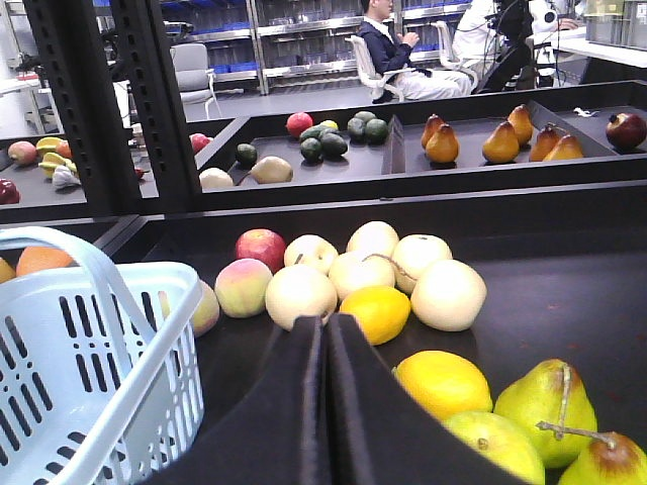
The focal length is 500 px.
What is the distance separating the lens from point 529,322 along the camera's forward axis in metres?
0.576

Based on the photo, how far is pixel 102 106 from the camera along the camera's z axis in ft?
2.755

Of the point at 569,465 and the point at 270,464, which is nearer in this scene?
the point at 270,464

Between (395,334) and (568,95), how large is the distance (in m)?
1.205

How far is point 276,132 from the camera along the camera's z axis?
5.146ft

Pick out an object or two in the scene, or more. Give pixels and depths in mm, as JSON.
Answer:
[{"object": "basket", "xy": [92, 333], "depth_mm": 498}]

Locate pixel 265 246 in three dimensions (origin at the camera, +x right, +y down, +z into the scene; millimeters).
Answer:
(-80, 26, 709)

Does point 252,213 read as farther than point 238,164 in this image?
No

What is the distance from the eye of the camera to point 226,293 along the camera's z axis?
62.6 centimetres

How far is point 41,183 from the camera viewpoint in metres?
1.375

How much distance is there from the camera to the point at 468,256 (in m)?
0.741

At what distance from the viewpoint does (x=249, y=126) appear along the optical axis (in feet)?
5.013

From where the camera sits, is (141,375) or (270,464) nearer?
(270,464)

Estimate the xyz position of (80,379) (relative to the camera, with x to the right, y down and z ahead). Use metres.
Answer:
(-0.243, 0.153, 0.509)

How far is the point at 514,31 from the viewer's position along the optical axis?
7.225 feet

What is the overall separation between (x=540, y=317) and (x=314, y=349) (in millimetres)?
553

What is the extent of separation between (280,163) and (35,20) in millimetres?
491

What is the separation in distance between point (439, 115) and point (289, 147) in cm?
46.6
